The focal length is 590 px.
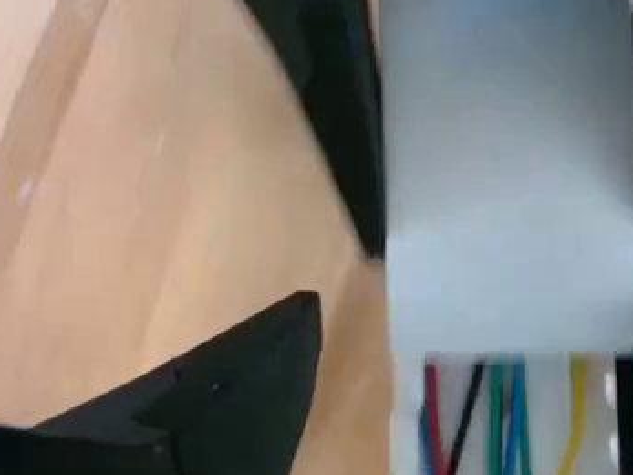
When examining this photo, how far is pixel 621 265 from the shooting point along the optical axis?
10.8 centimetres

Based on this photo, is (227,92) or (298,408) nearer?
(298,408)

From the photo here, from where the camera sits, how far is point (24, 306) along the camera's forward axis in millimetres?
181

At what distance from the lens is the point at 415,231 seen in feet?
0.381

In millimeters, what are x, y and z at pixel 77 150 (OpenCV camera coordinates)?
(-68, -25, 184)

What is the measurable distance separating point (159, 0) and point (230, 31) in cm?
2.4

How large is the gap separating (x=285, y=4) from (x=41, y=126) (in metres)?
0.119

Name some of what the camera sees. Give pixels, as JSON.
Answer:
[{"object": "coloured cables", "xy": [495, 450]}]

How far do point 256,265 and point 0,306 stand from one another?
72 mm

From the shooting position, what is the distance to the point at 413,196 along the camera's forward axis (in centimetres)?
11.6

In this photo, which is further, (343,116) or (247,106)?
(247,106)

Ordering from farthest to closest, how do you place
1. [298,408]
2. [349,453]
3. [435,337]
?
1. [349,453]
2. [435,337]
3. [298,408]

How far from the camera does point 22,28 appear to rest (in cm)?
19.0

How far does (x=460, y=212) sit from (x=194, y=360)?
0.195 ft

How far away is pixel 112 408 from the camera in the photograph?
6.7 cm

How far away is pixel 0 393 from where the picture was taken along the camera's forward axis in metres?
0.179

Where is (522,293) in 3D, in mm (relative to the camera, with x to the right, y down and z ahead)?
(41, 11, 112)

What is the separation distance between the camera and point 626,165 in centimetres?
10.9
